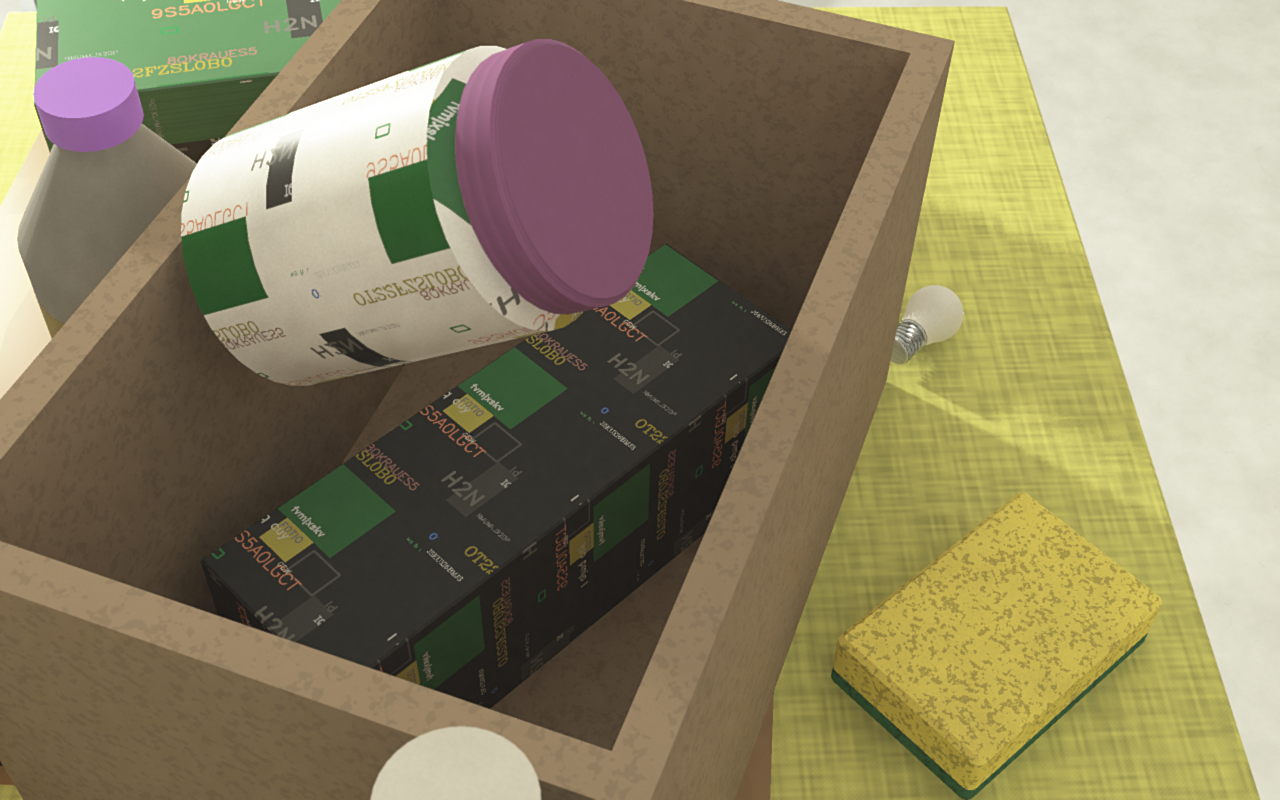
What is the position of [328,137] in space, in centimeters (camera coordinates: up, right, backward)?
(7.0, -8.3, -42.5)

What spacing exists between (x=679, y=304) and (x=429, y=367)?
13.0 centimetres

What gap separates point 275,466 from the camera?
56.3 cm

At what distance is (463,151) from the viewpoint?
1.307 ft

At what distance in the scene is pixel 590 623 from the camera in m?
0.570

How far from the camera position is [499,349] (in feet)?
2.171

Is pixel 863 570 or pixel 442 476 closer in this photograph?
pixel 442 476

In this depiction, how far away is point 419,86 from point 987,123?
1.398 ft

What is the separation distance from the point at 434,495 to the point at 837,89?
0.195 metres

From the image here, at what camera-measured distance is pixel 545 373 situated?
21.73 inches

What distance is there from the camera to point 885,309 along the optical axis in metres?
0.561

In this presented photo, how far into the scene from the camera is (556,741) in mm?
355

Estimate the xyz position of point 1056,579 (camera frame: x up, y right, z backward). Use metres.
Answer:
(-0.064, 0.147, -0.562)

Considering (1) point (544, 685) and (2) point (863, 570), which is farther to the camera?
(2) point (863, 570)

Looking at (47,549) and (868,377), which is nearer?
(47,549)

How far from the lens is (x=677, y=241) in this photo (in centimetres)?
62.6

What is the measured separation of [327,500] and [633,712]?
187 millimetres
